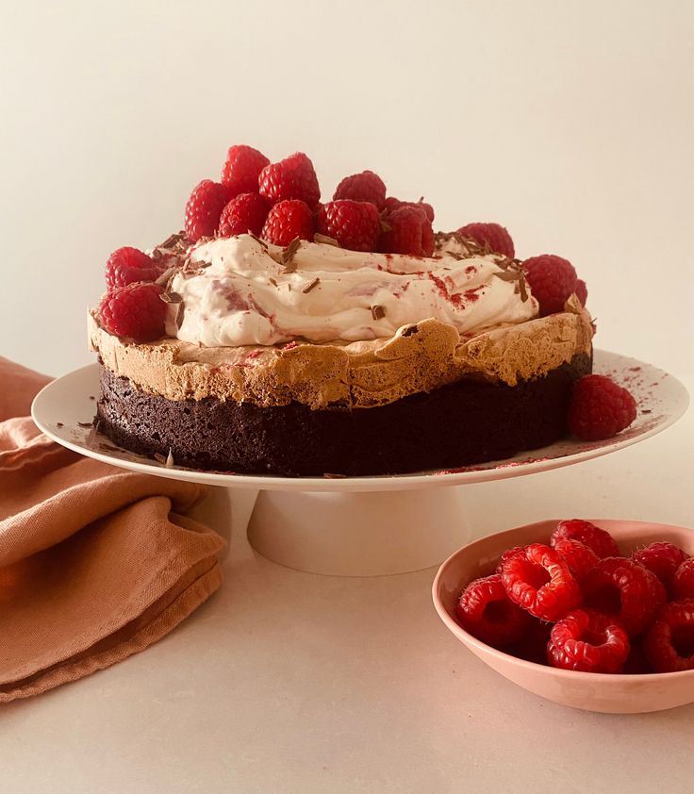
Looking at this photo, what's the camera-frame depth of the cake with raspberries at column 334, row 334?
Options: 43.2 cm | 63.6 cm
63.6 cm
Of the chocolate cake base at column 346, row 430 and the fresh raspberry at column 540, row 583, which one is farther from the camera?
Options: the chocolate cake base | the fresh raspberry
the chocolate cake base
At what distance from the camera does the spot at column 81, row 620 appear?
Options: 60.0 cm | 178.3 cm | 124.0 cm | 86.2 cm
60.0 cm
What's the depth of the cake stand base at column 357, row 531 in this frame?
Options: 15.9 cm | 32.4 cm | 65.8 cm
65.8 cm
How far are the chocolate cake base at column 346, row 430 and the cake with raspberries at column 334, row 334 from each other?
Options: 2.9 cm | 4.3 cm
4.3 cm
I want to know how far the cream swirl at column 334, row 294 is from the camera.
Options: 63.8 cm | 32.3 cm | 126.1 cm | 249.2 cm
63.8 cm
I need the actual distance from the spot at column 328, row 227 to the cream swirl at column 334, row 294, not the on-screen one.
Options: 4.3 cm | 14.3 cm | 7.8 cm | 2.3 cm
4.3 cm
